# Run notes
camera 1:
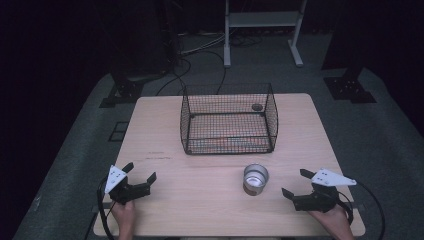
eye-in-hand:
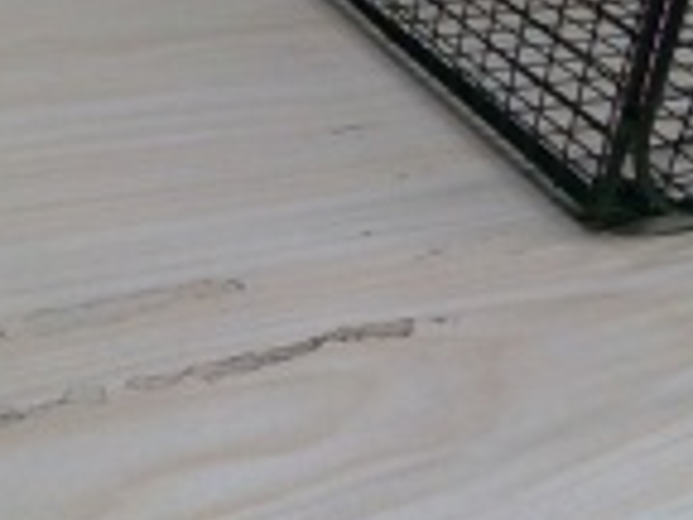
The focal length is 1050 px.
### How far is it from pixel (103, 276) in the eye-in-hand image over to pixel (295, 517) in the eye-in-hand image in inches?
roughly 3.1 inches

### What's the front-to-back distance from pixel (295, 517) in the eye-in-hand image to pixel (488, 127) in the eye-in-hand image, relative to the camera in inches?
4.9 inches farther.

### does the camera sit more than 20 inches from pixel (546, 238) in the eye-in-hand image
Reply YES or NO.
NO

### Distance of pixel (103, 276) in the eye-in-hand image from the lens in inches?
It's 8.9 inches away.

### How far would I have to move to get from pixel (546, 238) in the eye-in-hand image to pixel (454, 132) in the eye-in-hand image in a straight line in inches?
Just about 2.1 inches.

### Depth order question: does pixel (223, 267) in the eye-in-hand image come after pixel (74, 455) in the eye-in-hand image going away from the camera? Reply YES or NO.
YES

